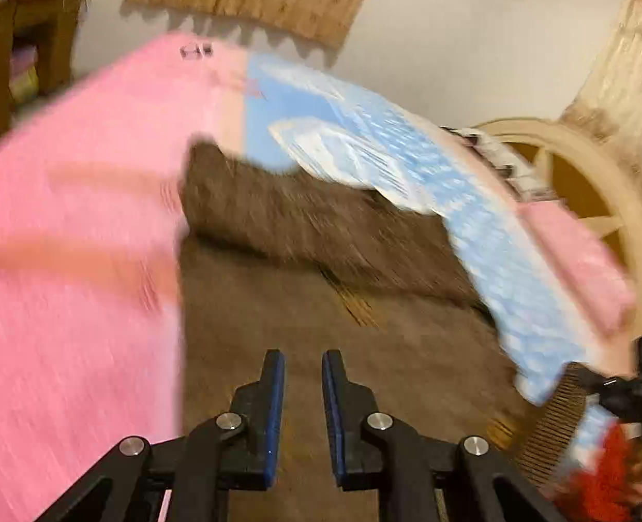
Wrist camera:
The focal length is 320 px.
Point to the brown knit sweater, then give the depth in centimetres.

(x=323, y=242), 34 cm

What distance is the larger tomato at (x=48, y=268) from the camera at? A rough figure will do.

No larger tomato visible

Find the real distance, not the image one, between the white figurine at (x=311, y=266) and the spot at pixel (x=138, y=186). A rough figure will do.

No white figurine visible

